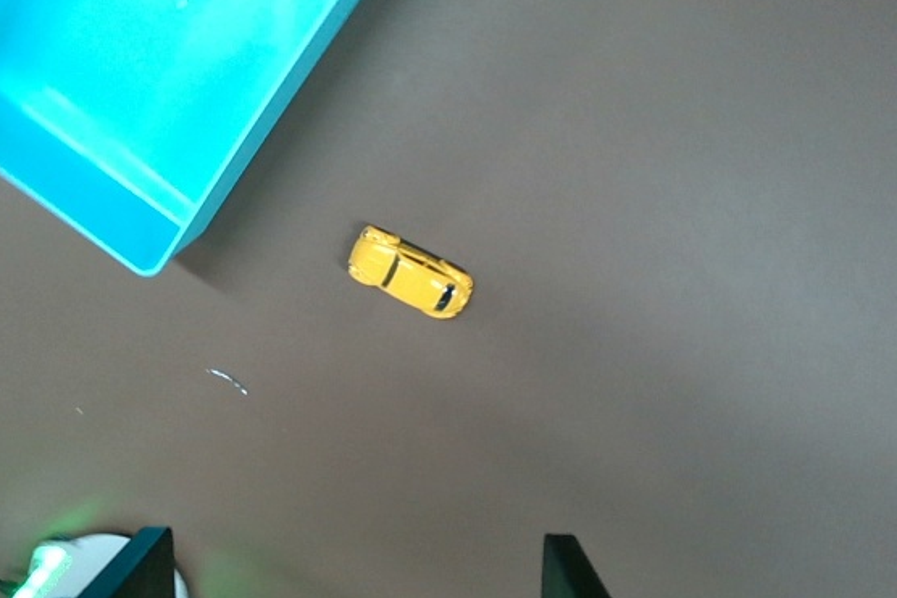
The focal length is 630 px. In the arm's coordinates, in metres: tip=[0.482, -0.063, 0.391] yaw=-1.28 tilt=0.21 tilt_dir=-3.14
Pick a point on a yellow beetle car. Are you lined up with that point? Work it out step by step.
Yellow beetle car: at (388, 263)
Going straight down, the gripper lands at: (412, 277)
Gap right in the image ≈ -0.021 m
Gap up in the image ≈ 0.011 m
Image right, in the arm's axes = (cos(yaw), sin(yaw)) = (cos(-1.28), sin(-1.28)) = (0.287, -0.958)
Image up, in the arm's axes = (-sin(yaw), cos(yaw)) = (0.958, 0.287)
Move = gap right × image right + gap up × image up = -0.021 × (0.287, -0.958) + 0.011 × (0.958, 0.287) = (0.005, 0.023) m
Target = tip + move = (0.482, -0.063) + (0.005, 0.023) = (0.487, -0.040) m
Distance to move = √(0.005² + 0.023²) = 0.024 m
Lined up (within 0.02 m)? 0.024 ≥ 0.02, so no
